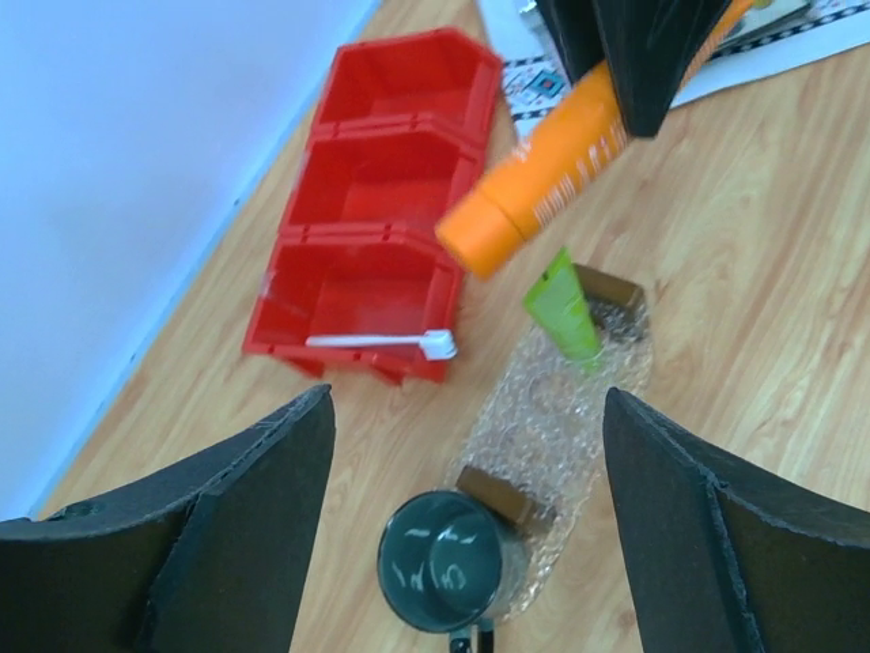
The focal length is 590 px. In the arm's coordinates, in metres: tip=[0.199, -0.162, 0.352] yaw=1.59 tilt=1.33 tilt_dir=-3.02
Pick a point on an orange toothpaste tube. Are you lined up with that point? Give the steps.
Orange toothpaste tube: at (575, 142)
Going straight down, the gripper lands at: (630, 530)
Error right in the picture: about 0.027 m, after correcting for the viewing angle (in raw pixels, the point is left of the landing spot)
Error up in the picture: about 0.105 m
Picture right, in the arm's axes = (cos(yaw), sin(yaw)) = (cos(1.59), sin(1.59)) = (-0.019, 1.000)
Picture up, in the arm's axes = (-sin(yaw), cos(yaw)) = (-1.000, -0.019)
Move = error right * picture right + error up * picture up = 0.027 * (-0.019, 1.000) + 0.105 * (-1.000, -0.019) = (-0.106, 0.025) m
Target = tip + move = (0.199, -0.162) + (-0.106, 0.025) = (0.093, -0.137) m
Length of the move = sqrt((-0.106)^2 + 0.025^2) = 0.109 m
Lined up (within 0.02 m)? 0.109 >= 0.02, so no
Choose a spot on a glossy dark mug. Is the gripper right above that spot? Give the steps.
Glossy dark mug: at (451, 550)
Going straight down, the gripper lands at: (630, 530)
Error right in the picture: about -0.138 m
Error up in the picture: about -0.013 m
Picture right, in the arm's axes = (cos(yaw), sin(yaw)) = (cos(1.59), sin(1.59)) = (-0.019, 1.000)
Picture up, in the arm's axes = (-sin(yaw), cos(yaw)) = (-1.000, -0.019)
Move = error right * picture right + error up * picture up = -0.138 * (-0.019, 1.000) + (-0.013) * (-1.000, -0.019) = (0.016, -0.138) m
Target = tip + move = (0.199, -0.162) + (0.016, -0.138) = (0.215, -0.300) m
Length of the move = sqrt(0.016^2 + (-0.138)^2) = 0.139 m
Lined up (within 0.02 m)? 0.139 >= 0.02, so no
